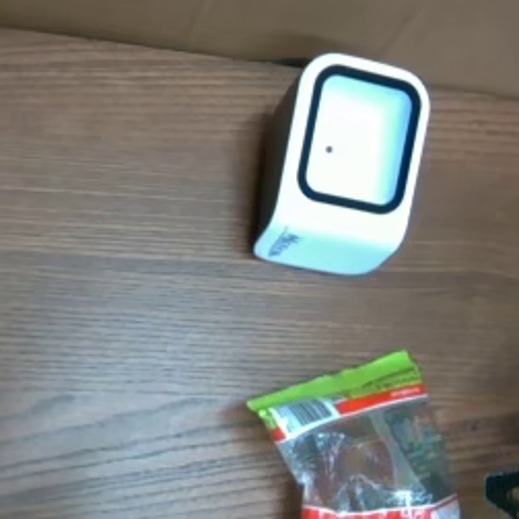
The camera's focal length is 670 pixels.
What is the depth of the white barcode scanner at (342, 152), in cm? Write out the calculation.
Actual size ≈ 13.9 cm
Endpoints: (320, 271), (360, 58)
Size in pixels = √((360 − 320)² + (271 − 58)²) = 217 px
Distance = focal length × actual size / size in pixels = 670 × 13.9 / 217 = 42.9 cm
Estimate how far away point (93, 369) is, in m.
0.42
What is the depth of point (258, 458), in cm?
43.3
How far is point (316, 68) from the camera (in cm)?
40.8
